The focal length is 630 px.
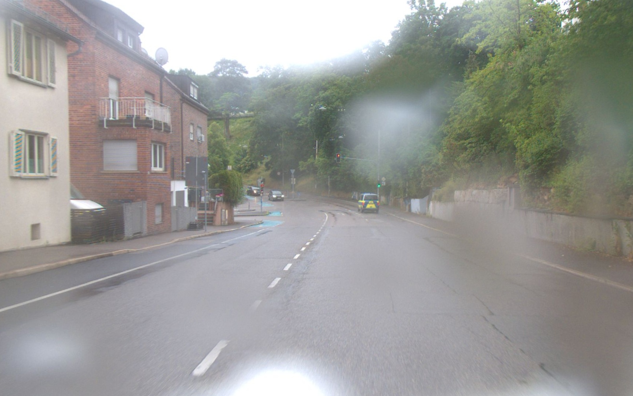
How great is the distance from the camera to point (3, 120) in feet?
57.4

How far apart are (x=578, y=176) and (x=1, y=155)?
17.1m

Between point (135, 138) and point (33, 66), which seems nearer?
point (33, 66)

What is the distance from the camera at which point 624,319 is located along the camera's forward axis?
8.49m

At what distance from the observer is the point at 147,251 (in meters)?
20.8

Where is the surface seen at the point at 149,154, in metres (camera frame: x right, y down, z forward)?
(-7.33, -1.81, 28.21)

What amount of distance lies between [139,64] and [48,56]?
13.2m

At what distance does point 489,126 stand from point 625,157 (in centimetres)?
1884

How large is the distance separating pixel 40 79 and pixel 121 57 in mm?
10848

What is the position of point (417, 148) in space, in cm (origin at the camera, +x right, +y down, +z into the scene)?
(928, -434, 5781)

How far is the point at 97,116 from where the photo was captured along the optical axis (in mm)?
27585

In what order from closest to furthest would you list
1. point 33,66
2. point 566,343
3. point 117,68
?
1. point 566,343
2. point 33,66
3. point 117,68

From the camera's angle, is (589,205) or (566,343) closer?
(566,343)

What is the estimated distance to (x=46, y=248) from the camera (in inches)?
755

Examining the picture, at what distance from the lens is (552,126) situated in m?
24.9

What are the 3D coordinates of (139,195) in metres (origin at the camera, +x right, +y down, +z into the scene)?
(-7.70, -0.10, 27.90)

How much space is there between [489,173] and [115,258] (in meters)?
23.8

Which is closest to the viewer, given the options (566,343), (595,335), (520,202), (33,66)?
(566,343)

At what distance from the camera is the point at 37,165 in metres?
19.5

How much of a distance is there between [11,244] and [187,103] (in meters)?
28.0

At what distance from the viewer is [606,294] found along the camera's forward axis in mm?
10866

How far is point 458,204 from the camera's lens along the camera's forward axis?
40.8 meters

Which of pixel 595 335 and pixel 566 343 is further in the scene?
pixel 595 335
